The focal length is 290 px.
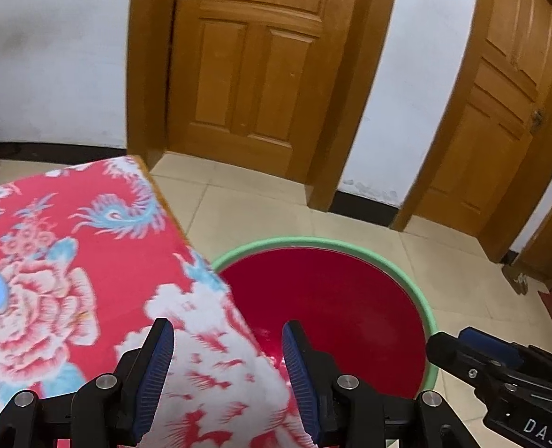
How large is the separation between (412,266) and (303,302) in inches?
41.66

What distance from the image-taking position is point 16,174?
107.6 centimetres

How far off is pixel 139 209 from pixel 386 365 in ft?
1.06

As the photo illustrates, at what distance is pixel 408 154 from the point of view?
1.19 m

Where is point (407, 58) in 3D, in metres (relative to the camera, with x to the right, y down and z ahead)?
(0.543, -0.658, 0.930)

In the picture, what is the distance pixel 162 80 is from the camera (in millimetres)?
1198

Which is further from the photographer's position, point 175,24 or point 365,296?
point 175,24

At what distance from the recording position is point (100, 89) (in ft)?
3.35

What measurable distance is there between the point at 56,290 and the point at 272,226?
1.04m

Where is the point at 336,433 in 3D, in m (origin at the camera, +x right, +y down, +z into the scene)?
(0.018, 0.054, 0.060)

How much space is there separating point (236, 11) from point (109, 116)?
756mm

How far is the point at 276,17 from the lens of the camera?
1.05m

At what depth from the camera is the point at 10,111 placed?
3.251 feet

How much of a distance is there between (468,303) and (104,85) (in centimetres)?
196.0

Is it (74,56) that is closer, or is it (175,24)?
(74,56)

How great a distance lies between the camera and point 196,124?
1.39 m

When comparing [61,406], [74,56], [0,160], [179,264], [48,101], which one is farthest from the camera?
[0,160]

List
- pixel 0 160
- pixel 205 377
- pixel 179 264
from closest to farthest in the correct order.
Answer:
pixel 205 377
pixel 179 264
pixel 0 160

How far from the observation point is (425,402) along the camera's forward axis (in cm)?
6.5

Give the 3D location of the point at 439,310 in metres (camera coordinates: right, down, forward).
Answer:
(0.717, 0.345, 1.068)

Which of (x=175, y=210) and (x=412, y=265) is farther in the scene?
(x=412, y=265)

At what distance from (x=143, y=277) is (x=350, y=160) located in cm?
115.7

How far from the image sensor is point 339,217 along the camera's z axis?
4.499 ft
